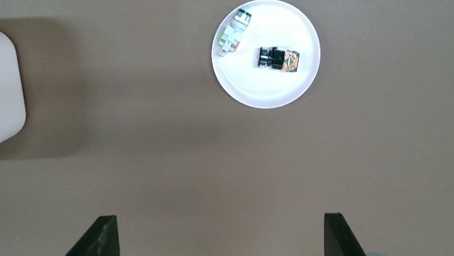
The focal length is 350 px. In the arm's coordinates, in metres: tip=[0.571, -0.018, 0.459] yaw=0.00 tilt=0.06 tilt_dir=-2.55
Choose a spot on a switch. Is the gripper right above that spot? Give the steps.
Switch: pixel (278, 59)
Where the gripper would land: (249, 87)
Error right in the image: about 0.050 m
Error up in the image: about 0.050 m
Image right, in the arm's axes = (cos(yaw), sin(yaw)) = (cos(0.00), sin(0.00)) = (1.000, 0.000)
Image up, in the arm's axes = (-sin(yaw), cos(yaw)) = (0.000, 1.000)
Move = error right * image right + error up * image up = 0.050 * (1.000, 0.000) + 0.050 * (0.000, 1.000) = (0.050, 0.050) m
New position = tip + move = (0.571, -0.018) + (0.050, 0.050) = (0.621, 0.032) m
Length of the move = sqrt(0.050^2 + 0.050^2) = 0.071 m
Lined up (within 0.02 m)? 0.071 >= 0.02, so no
